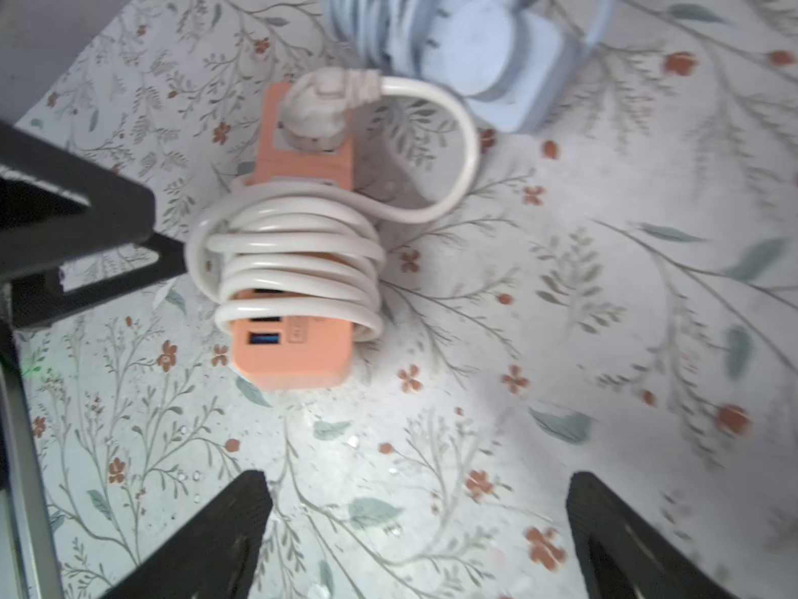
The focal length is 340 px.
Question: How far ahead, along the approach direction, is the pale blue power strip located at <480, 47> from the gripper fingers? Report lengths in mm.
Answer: About 122 mm along the axis.

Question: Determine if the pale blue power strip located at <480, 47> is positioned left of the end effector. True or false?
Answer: False.

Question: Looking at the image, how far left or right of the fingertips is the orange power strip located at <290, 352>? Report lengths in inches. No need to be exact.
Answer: Estimate: 2 in left.

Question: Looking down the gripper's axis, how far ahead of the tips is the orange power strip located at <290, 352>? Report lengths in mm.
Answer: 59 mm.

